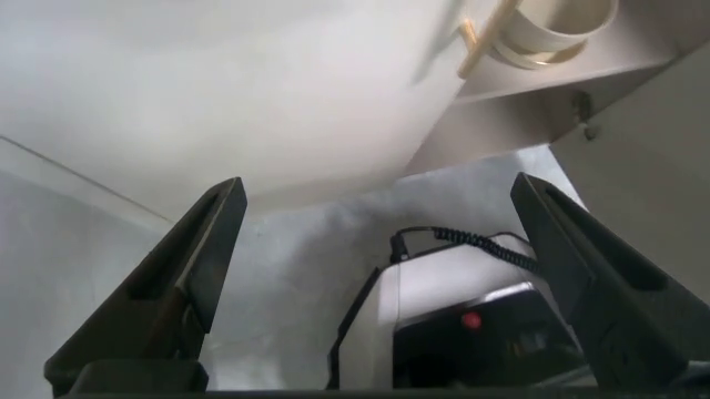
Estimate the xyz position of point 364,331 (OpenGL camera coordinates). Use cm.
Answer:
(1.7, -19.2, -54.6)

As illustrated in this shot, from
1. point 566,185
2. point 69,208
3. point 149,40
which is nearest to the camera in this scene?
point 149,40

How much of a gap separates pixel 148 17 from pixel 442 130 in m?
0.672

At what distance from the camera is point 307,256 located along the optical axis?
801mm

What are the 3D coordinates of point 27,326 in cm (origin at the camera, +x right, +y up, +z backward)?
(-27.9, -10.4, -30.7)

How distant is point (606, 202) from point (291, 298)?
67.5cm

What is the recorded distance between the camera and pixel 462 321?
56.6 cm

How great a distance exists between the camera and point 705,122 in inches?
19.95

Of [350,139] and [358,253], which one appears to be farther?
[358,253]

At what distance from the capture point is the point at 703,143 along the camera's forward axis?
517mm

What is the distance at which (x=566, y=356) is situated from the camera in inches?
19.50

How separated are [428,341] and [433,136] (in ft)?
1.378

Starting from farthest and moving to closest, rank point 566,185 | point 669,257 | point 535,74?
point 566,185, point 669,257, point 535,74

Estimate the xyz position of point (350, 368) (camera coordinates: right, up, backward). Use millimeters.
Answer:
(-5, -245, -539)

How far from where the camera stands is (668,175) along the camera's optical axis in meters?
0.581

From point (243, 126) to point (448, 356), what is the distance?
45.8cm

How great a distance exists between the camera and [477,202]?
34.63 inches

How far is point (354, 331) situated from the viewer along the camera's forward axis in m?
0.552

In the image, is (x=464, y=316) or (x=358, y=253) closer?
(x=464, y=316)

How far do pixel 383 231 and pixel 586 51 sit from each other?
1.659ft

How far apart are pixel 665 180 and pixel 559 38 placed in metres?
0.350

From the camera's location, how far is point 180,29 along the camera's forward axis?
17.6cm

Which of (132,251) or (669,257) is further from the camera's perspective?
(669,257)
